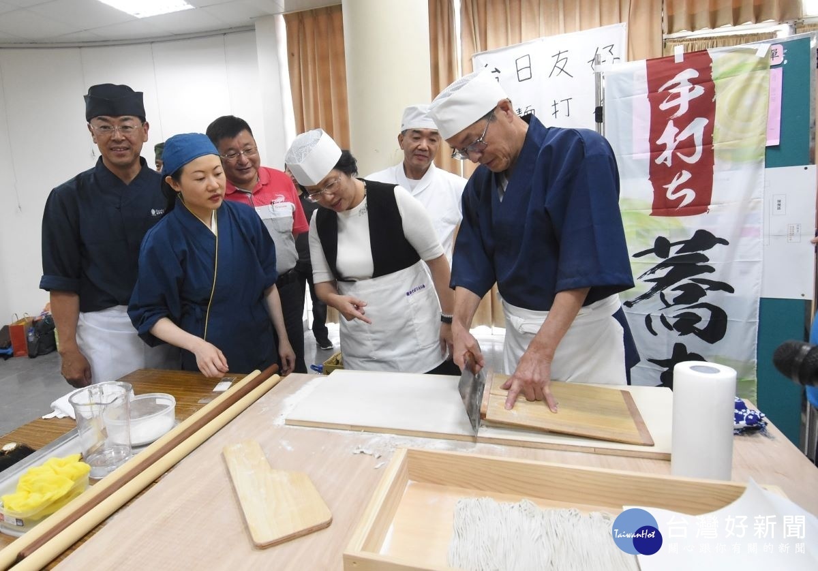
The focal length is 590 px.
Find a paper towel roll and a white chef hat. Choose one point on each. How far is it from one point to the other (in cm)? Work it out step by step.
Paper towel roll: at (703, 420), depth: about 108.6 cm
White chef hat: at (465, 102), depth: about 157.4 cm
Gap across the image: about 83.9 cm
Depth gap = 157.4 - 108.6 = 48.8 cm
Straight-line distance = sqrt(gap across the image^2 + depth gap^2) = sqrt(83.9^2 + 48.8^2) = 97.1 cm
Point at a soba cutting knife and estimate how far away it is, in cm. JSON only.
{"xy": [472, 391], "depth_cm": 144.8}
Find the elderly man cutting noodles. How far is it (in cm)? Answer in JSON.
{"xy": [537, 242], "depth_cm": 161.1}
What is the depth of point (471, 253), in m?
1.807
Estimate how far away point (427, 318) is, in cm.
212.5
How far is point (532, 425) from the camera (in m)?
1.341
